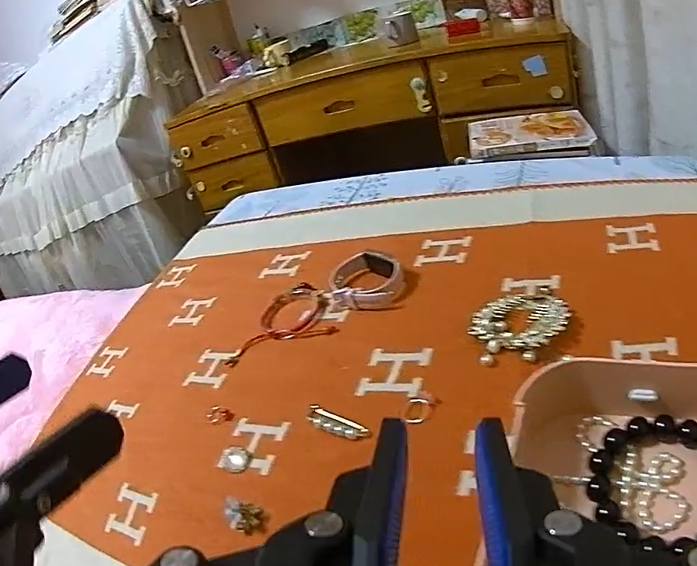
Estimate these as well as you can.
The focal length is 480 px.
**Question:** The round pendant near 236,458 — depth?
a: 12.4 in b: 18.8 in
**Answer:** a

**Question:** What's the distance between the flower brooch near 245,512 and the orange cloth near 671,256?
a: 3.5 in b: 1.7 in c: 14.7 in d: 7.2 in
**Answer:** c

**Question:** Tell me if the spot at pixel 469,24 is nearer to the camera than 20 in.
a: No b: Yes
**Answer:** a

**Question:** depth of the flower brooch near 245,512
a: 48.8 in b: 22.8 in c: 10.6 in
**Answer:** c

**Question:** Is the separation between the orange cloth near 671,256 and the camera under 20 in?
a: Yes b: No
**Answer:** a

